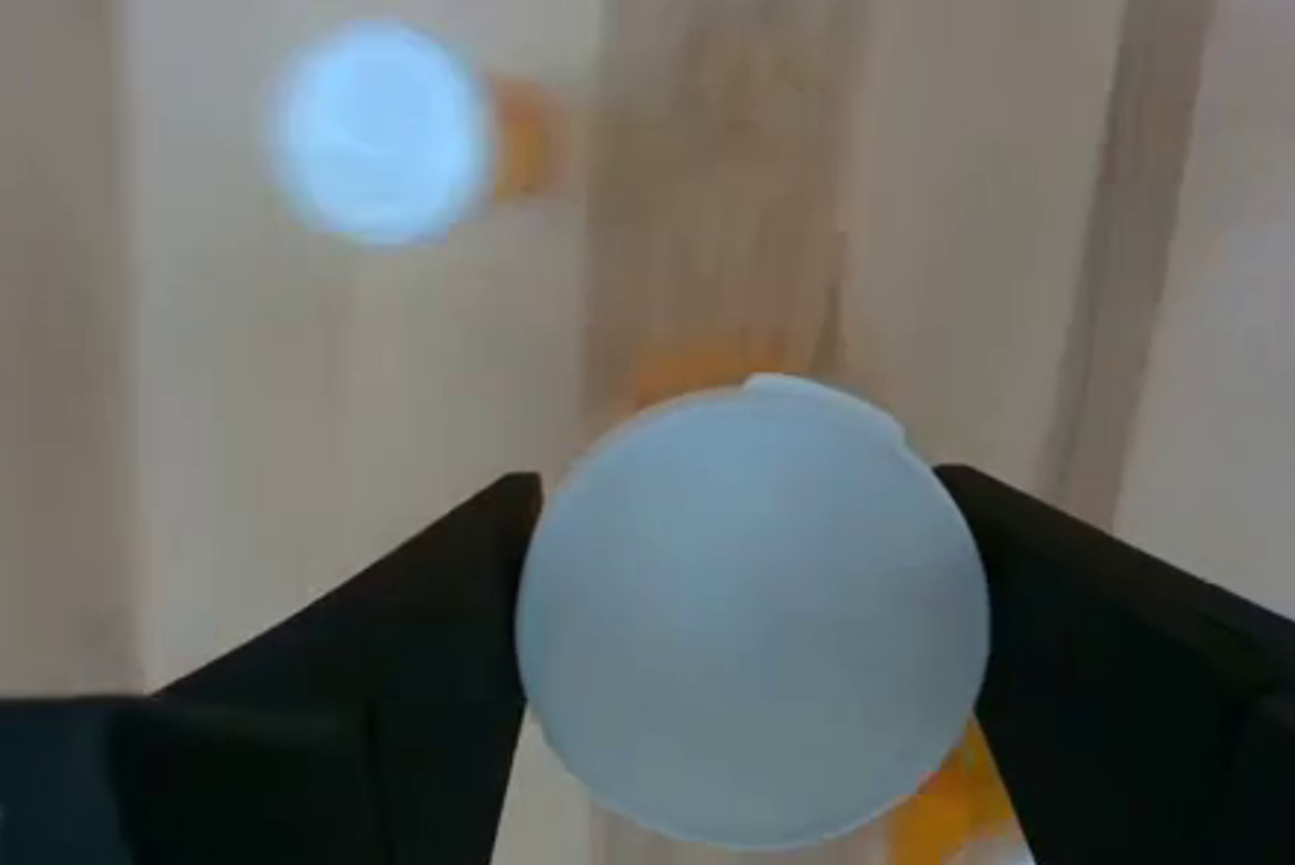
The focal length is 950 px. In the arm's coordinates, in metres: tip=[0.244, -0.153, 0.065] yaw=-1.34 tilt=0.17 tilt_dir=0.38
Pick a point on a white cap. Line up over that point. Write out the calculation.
White cap: pixel (379, 112)
Spot straight below the gripper: (732, 511)
Error right in the image ≈ -0.042 m
Error up in the image ≈ 0.046 m
Image right, in the arm's axes = (cos(yaw), sin(yaw)) = (cos(-1.34), sin(-1.34)) = (0.229, -0.973)
Image up, in the arm's axes = (-sin(yaw), cos(yaw)) = (0.973, 0.229)
Move = error right · image right + error up · image up = -0.042 · (0.229, -0.973) + 0.046 · (0.973, 0.229) = (0.035, 0.051) m
New position = tip + move = (0.244, -0.153) + (0.035, 0.051) = (0.279, -0.102) m
Length of the move = √(0.035² + 0.051²) = 0.062 m
Lined up before the move (within 0.02 m)? 0.062 ≥ 0.02, so no
